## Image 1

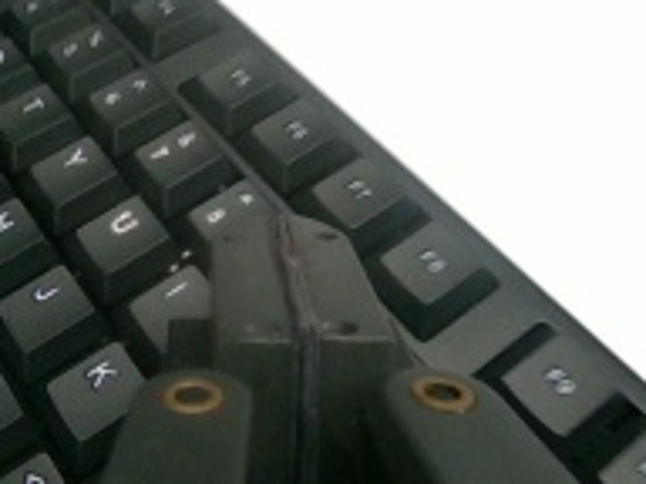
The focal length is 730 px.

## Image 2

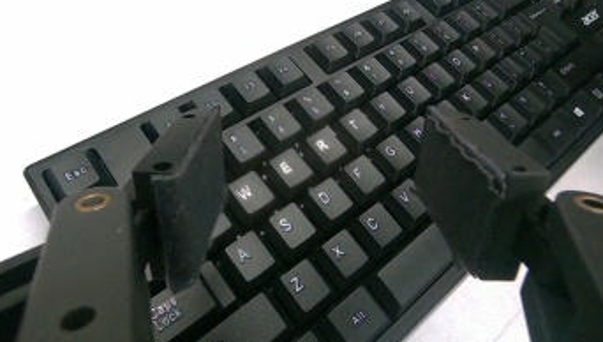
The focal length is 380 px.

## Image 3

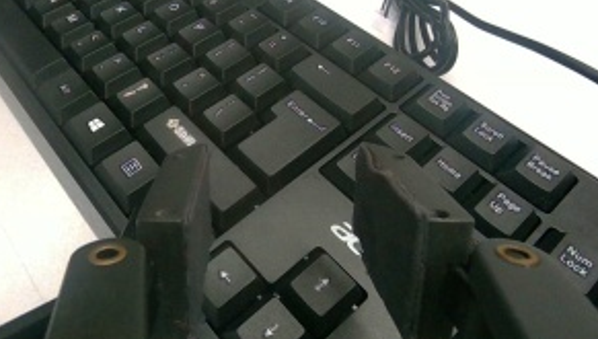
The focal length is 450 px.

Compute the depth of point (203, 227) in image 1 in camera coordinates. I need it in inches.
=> 5.2 in
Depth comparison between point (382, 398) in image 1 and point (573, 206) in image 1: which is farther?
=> point (573, 206) in image 1
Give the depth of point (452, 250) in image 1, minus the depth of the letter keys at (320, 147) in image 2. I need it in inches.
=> -0.8 in
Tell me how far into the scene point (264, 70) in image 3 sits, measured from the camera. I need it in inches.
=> 6.5 in
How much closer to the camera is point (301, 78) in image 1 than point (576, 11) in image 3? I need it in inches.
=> 3.4 in
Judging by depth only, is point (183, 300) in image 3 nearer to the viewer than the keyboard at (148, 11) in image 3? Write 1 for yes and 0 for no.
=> 1
